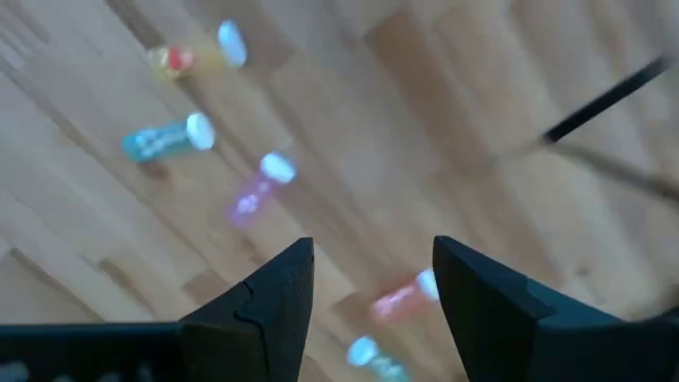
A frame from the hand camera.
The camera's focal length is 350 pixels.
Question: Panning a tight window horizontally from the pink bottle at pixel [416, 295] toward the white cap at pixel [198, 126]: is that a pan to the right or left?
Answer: Left.

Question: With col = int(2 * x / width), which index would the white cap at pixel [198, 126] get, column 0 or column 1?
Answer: Column 0.

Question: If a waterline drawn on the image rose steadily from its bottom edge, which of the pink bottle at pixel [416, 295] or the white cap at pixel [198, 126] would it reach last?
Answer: The white cap.

